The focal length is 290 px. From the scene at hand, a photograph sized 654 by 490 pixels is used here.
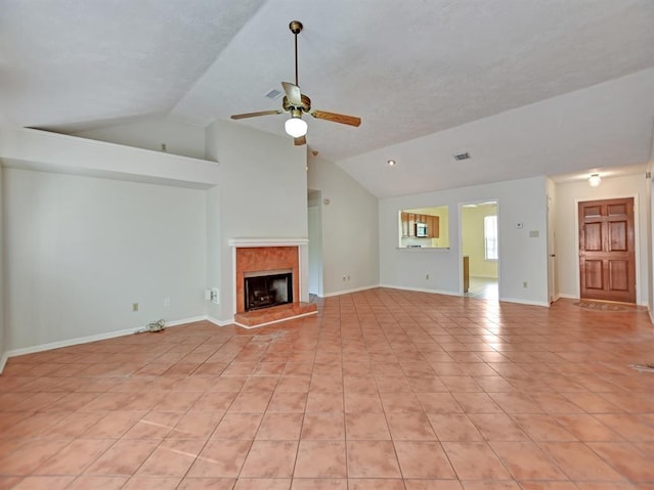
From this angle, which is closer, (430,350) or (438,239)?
(430,350)

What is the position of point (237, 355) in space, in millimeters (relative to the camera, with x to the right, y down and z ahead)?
(-975, 1210, 3215)

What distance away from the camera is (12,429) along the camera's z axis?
1.96 meters

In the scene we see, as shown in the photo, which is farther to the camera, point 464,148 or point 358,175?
point 358,175

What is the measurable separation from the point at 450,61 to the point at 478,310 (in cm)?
395

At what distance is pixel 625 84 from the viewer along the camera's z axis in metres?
3.36

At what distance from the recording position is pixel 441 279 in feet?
22.3

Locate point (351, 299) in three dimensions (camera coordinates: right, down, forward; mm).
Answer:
(524, 1156, 6263)

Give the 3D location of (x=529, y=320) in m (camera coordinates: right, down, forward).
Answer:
(3.06, 1.14, 4.45)

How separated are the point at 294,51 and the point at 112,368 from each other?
3577mm

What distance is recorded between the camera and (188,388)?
2492mm

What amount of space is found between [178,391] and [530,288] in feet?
19.8

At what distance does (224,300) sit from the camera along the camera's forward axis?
4.38 meters

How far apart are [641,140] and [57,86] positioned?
22.8ft

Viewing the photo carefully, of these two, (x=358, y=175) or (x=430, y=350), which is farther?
(x=358, y=175)

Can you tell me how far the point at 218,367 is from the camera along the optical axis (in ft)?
9.52

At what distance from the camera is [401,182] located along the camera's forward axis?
6768mm

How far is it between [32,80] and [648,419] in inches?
199

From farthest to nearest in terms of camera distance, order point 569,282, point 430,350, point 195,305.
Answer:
1. point 569,282
2. point 195,305
3. point 430,350

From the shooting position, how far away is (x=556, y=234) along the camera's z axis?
6.21m

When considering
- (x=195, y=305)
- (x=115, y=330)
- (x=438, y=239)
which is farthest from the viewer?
(x=438, y=239)

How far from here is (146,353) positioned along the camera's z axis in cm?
330

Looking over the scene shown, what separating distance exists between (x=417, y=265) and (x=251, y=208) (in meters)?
4.37
